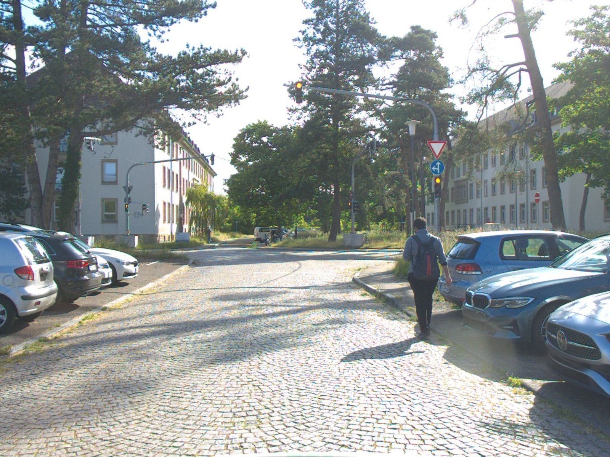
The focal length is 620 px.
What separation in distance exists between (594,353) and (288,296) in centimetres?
901

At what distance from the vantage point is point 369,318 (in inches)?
422

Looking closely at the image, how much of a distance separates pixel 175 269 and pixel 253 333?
15.8m

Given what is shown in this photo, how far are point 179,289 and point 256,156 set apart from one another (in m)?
51.6

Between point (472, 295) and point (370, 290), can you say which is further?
point (370, 290)

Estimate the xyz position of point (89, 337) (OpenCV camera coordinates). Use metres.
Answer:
(-3.09, 1.50, 8.81)

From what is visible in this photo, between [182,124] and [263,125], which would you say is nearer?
[182,124]

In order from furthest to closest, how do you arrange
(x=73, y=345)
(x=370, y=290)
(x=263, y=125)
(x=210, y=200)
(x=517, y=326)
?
(x=210, y=200) → (x=263, y=125) → (x=370, y=290) → (x=73, y=345) → (x=517, y=326)

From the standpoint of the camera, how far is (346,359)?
7.33 meters

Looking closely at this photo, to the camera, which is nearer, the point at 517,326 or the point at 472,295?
the point at 517,326

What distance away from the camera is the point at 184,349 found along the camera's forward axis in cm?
783

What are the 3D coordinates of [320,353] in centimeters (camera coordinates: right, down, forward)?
(19, 147, 754)

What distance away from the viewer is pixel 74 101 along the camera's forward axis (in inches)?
1138

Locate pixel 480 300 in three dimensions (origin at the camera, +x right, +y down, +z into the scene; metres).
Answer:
(2.41, 0.94, 8.43)

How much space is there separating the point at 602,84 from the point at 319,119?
80.2 ft

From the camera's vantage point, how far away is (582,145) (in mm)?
35426

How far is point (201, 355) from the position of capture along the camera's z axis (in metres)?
7.43

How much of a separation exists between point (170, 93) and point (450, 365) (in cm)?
2260

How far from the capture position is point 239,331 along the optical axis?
30.0 feet

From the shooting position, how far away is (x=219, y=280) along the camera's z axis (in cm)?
1855

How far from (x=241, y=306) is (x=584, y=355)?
7759 mm

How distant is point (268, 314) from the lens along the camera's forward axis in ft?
36.4

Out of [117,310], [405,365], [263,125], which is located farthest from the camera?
[263,125]
